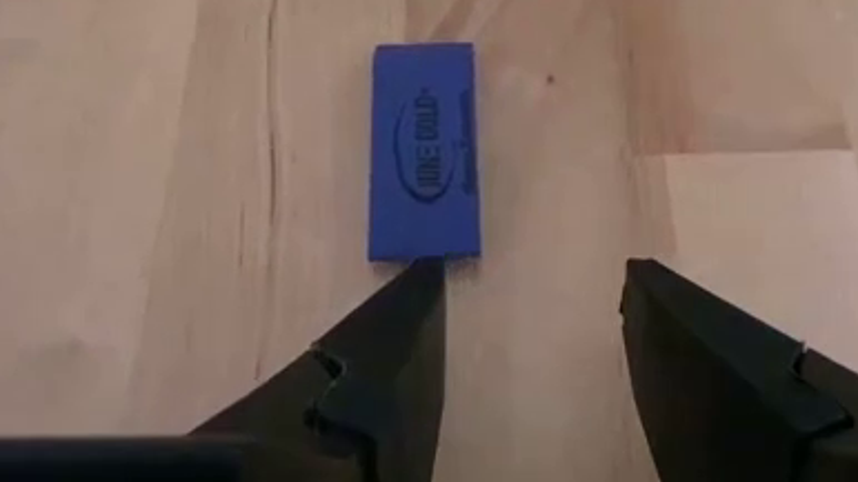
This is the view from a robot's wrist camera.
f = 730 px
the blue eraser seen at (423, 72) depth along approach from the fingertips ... 48 mm
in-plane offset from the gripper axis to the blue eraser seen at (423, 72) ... 21 mm to the left / 21 mm up
